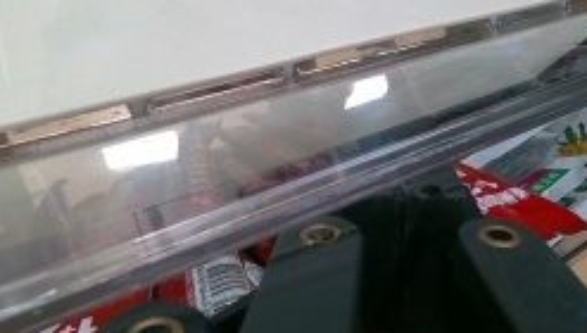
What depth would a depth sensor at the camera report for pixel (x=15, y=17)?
14.7 centimeters

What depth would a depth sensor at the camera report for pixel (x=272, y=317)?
6.1 centimeters

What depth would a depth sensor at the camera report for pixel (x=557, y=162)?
19.9 centimeters

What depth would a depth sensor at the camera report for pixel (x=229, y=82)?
13.8 centimeters

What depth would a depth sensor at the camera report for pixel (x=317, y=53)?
15.3 centimeters

